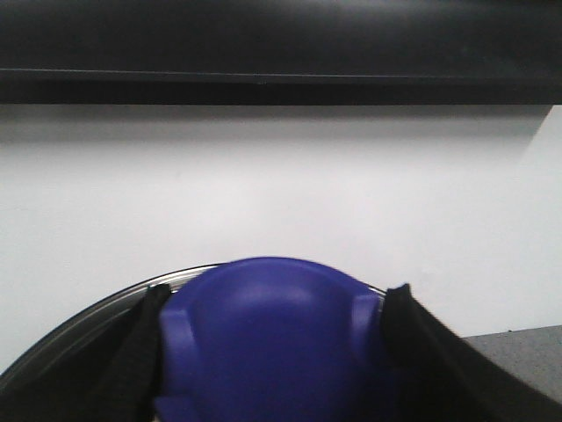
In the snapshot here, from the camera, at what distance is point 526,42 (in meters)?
0.35

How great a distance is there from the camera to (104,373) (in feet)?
0.23

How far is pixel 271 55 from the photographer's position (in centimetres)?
29.9

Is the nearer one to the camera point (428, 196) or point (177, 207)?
point (177, 207)

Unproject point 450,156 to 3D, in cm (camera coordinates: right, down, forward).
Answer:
(16.6, -3.7, 42.7)

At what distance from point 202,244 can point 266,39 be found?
197 mm

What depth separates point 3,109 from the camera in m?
0.33

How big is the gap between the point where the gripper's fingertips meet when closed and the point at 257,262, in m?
0.02

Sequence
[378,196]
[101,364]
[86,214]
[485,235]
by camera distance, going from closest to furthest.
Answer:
[101,364], [86,214], [378,196], [485,235]

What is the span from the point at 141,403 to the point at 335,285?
53 millimetres

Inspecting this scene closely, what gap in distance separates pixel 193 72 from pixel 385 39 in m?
0.14

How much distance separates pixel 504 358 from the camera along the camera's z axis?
1.658ft

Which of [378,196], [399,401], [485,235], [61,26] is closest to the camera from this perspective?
[399,401]

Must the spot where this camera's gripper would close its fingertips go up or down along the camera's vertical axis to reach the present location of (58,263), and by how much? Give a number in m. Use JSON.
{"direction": "down", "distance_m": 0.027}

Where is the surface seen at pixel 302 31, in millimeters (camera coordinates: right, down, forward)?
(15, -113, 304)

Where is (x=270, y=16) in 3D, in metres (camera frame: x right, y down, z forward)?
(-0.008, -0.122, 0.300)

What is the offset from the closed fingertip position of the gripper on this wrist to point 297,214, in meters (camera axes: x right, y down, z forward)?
(0.015, -0.012, 0.298)

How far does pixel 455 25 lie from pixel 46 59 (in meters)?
0.29

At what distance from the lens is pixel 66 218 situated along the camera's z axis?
1.196ft

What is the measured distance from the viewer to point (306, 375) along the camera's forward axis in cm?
10.8

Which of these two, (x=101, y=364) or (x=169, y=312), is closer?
(x=101, y=364)

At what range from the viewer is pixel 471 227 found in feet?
1.53

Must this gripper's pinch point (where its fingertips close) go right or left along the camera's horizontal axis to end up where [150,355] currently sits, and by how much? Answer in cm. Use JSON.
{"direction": "left", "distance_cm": 2.7}

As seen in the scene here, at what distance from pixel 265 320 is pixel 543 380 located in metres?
0.50

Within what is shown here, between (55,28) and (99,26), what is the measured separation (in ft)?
0.08

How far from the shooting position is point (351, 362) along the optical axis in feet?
0.34
